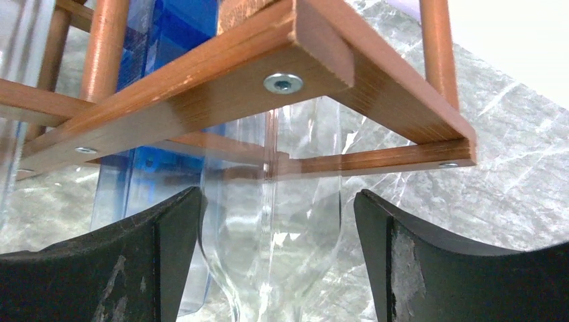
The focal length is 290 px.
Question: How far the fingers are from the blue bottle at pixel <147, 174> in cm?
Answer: 8.4 cm in a straight line.

